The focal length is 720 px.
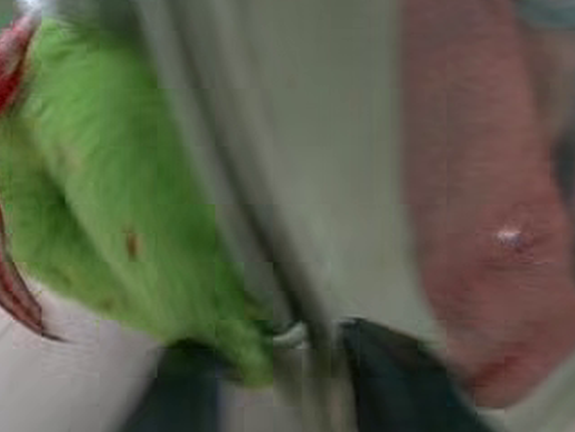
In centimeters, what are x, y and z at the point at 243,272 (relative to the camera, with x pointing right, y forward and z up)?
(-0.6, 9.2, -0.7)

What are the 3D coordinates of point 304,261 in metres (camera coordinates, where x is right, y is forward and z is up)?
(0.002, 0.092, -0.006)

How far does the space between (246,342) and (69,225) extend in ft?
0.12

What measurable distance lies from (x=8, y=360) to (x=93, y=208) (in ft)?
0.55

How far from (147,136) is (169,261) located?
0.02m

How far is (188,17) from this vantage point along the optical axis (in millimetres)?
81

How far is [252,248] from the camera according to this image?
91 millimetres

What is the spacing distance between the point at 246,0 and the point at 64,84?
0.03 metres

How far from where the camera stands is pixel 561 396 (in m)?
0.15

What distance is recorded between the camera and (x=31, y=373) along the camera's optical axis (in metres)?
0.23

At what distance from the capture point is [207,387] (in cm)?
8.3

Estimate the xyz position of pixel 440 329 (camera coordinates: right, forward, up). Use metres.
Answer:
(0.029, 0.136, -0.022)

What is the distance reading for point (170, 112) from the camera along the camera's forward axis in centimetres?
9.2

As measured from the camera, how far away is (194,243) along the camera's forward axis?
9.1 cm

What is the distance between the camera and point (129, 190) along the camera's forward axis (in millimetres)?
90

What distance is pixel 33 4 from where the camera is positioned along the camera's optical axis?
9.3 centimetres
